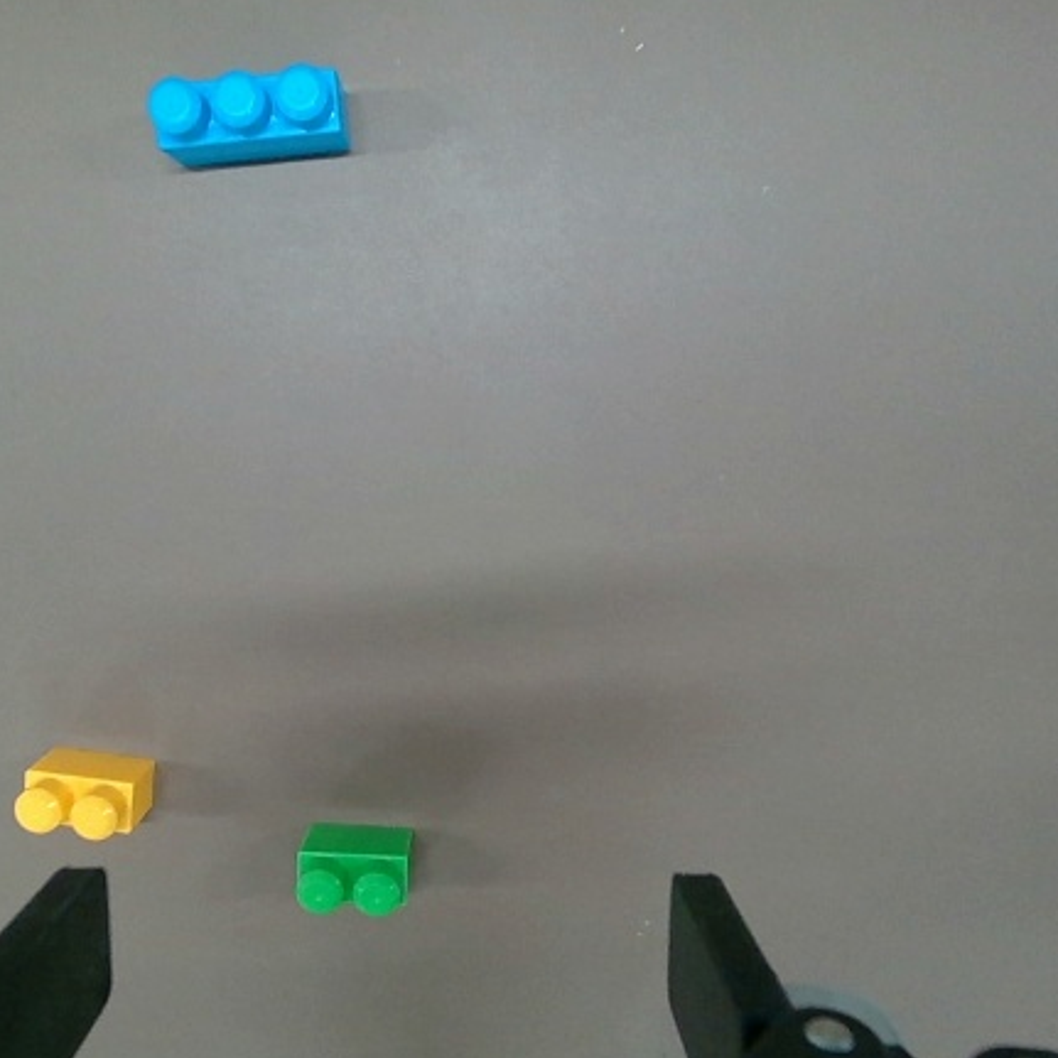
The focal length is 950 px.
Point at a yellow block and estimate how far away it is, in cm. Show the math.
Location: (87, 794)
Opposite edges: (22, 786), (154, 803)
Size in the image = √((154 − 22)² + (803 − 786)²) = 133 px
Real size ≈ 7.3 cm
Depth = focal length × real size / size in the image = 950 × 7.3 / 133 = 52.1 cm
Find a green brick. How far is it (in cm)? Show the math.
Location: (357, 870)
Opposite edges: (295, 867), (410, 872)
Size in the image = √((410 − 295)² + (872 − 867)²) = 115 px
Real size ≈ 6.5 cm
Depth = focal length × real size / size in the image = 950 × 6.5 / 115 = 53.7 cm
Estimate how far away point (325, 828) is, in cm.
57.4
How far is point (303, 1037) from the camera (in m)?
0.60
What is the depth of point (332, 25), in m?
0.51
